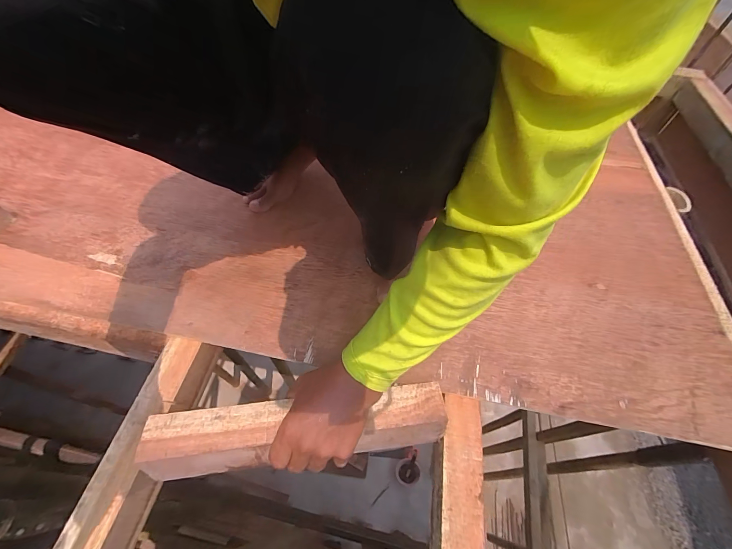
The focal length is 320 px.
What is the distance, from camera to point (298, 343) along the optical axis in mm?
453

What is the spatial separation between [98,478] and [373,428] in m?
0.314

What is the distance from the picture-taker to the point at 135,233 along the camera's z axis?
0.549 meters

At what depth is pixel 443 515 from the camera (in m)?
0.361

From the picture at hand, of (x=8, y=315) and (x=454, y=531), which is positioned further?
(x=8, y=315)

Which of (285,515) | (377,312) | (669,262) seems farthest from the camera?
(285,515)

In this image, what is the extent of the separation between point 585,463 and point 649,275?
5.980ft

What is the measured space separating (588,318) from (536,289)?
8.2 cm

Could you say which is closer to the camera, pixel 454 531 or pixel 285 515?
pixel 454 531

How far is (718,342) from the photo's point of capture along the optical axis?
464mm

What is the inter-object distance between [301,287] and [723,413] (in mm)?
586

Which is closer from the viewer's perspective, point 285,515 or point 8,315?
point 8,315

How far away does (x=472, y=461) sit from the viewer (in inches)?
15.32

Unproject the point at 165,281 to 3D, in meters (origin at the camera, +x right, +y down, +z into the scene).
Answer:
(-0.312, 0.012, 0.501)

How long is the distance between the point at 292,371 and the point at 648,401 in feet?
7.631

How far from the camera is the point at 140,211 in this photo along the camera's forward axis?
0.580 metres

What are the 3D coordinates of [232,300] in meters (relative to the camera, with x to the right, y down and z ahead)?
(-0.204, 0.039, 0.490)

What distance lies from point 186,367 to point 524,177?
1.501 feet

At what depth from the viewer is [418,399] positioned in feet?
1.289

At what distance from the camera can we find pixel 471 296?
27.3 centimetres

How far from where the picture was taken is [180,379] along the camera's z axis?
1.406 feet

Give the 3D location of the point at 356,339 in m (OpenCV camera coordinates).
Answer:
(-0.010, 0.070, 0.349)

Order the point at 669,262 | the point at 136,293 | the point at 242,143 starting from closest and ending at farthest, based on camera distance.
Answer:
the point at 242,143 → the point at 136,293 → the point at 669,262
